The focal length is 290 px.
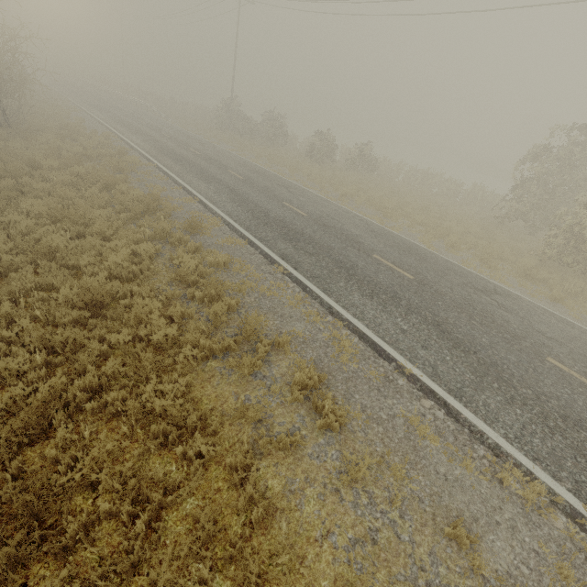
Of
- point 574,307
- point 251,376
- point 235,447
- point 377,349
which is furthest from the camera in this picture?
point 574,307

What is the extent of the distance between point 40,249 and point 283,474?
797cm

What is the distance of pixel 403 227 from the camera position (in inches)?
612

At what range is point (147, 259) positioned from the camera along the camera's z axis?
329 inches

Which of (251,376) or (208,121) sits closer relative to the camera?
(251,376)

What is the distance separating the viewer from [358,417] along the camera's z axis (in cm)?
531

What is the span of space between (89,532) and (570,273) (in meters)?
17.7

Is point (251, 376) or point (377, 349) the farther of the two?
point (377, 349)

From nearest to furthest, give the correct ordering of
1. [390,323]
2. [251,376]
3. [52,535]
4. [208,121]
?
[52,535], [251,376], [390,323], [208,121]

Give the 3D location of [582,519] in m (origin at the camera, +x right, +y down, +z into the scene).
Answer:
(4.27, 3.34, 4.34)

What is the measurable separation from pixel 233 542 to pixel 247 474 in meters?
0.84

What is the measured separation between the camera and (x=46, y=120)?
21688 millimetres

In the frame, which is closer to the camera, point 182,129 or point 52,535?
point 52,535

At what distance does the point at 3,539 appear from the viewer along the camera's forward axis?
3.11 metres

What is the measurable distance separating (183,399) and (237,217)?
8581 millimetres

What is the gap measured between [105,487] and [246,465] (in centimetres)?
179

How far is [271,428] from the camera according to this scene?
16.2 ft

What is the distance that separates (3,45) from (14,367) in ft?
66.5

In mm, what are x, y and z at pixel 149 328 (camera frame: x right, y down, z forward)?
(-2963, 724, 6020)

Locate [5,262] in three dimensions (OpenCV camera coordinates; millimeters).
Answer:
(-6835, -730, 6977)

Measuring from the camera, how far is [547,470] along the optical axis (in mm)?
4977

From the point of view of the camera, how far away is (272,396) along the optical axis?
17.8 feet

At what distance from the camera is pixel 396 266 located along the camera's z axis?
34.7 ft
